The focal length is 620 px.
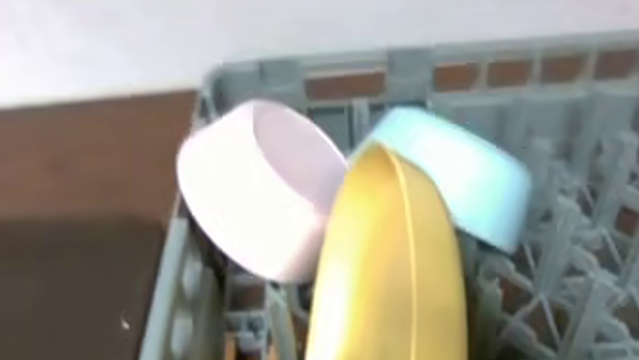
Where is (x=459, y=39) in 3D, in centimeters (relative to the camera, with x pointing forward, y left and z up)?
(60.8, -13.4, 13.5)

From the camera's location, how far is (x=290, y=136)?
1.232 feet

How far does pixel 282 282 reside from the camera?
1.220 ft

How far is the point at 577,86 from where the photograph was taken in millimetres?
475

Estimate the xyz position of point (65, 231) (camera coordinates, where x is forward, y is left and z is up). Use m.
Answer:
(0.479, 0.200, -0.041)

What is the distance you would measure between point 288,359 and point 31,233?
0.26m

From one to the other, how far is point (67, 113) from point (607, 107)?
0.49 meters

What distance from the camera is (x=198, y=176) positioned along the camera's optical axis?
13.68 inches

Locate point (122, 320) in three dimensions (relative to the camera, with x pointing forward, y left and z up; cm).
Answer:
(41.1, 13.4, -9.6)

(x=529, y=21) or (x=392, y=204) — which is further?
(x=529, y=21)

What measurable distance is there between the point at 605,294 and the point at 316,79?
26.5cm

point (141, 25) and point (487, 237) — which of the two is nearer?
point (487, 237)

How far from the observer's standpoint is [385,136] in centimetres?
37.9

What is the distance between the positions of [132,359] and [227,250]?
0.11 metres

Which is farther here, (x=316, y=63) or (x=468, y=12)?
(x=468, y=12)

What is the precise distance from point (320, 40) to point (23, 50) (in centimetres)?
28.2

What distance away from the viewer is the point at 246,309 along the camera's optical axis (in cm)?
39.9

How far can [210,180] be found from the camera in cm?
34.4

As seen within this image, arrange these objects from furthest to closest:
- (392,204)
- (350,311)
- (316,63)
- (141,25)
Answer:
(141,25) → (316,63) → (350,311) → (392,204)

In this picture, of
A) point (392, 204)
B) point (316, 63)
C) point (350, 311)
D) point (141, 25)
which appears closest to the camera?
point (392, 204)

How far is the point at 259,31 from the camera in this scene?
0.59m

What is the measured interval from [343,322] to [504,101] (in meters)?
0.24

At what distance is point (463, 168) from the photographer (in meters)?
0.34
